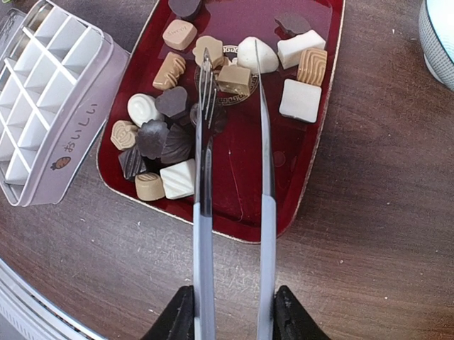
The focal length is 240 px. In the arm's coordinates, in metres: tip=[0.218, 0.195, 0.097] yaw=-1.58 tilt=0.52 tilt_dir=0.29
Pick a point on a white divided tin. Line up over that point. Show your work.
White divided tin: pixel (62, 67)
Spot straight below the gripper: (252, 247)
Error right in the image: about -0.153 m
Error up in the image: about 0.150 m
Image right, in the arm's axes = (cos(yaw), sin(yaw)) = (cos(-1.58), sin(-1.58)) = (-0.009, -1.000)
Image up, in the arm's axes = (-sin(yaw), cos(yaw)) = (1.000, -0.009)
Move = error right * image right + error up * image up = -0.153 * (-0.009, -1.000) + 0.150 * (1.000, -0.009) = (0.151, 0.152) m
Target = tip + move = (0.218, 0.195) + (0.151, 0.152) = (0.369, 0.347) m
Distance to move = sqrt(0.151^2 + 0.152^2) = 0.214 m
Lined up already (within 0.02 m)? 0.214 >= 0.02, so no
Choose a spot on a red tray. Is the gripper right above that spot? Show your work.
Red tray: pixel (229, 20)
Spot straight below the gripper: (252, 247)
Error right in the image: about -0.014 m
Error up in the image: about 0.196 m
Image right, in the arm's axes = (cos(yaw), sin(yaw)) = (cos(-1.58), sin(-1.58)) = (-0.009, -1.000)
Image up, in the arm's axes = (-sin(yaw), cos(yaw)) = (1.000, -0.009)
Move = error right * image right + error up * image up = -0.014 * (-0.009, -1.000) + 0.196 * (1.000, -0.009) = (0.196, 0.012) m
Target = tip + move = (0.218, 0.195) + (0.196, 0.012) = (0.414, 0.207) m
Distance to move = sqrt(0.196^2 + 0.012^2) = 0.196 m
Lined up (within 0.02 m)? 0.196 >= 0.02, so no
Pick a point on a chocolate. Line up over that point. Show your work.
Chocolate: pixel (152, 136)
Spot straight below the gripper: (252, 247)
Error right in the image: about -0.072 m
Error up in the image: about 0.086 m
Image right, in the arm's axes = (cos(yaw), sin(yaw)) = (cos(-1.58), sin(-1.58)) = (-0.009, -1.000)
Image up, in the arm's axes = (-sin(yaw), cos(yaw)) = (1.000, -0.009)
Move = error right * image right + error up * image up = -0.072 * (-0.009, -1.000) + 0.086 * (1.000, -0.009) = (0.087, 0.071) m
Target = tip + move = (0.218, 0.195) + (0.087, 0.071) = (0.305, 0.266) m
Distance to move = sqrt(0.087^2 + 0.071^2) = 0.112 m
Lined up already (within 0.02 m)? 0.112 >= 0.02, so no
